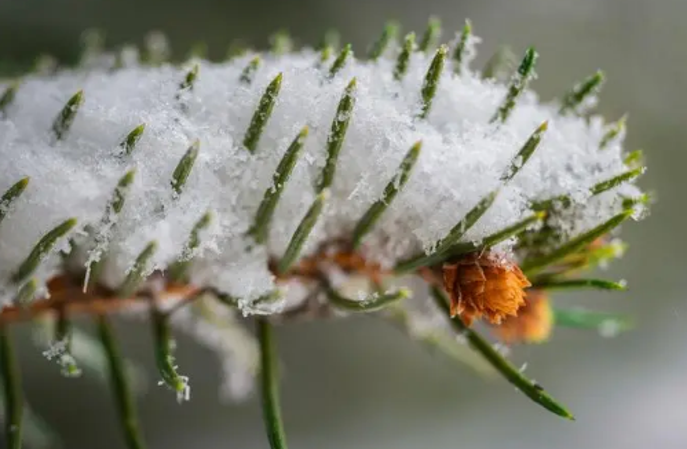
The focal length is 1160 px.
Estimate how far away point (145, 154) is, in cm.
8.9
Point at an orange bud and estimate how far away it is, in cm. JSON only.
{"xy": [483, 287], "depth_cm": 8.5}
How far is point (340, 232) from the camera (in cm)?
9.4
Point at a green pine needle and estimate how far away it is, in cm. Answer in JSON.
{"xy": [467, 245], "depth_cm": 8.6}
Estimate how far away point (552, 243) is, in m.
0.09
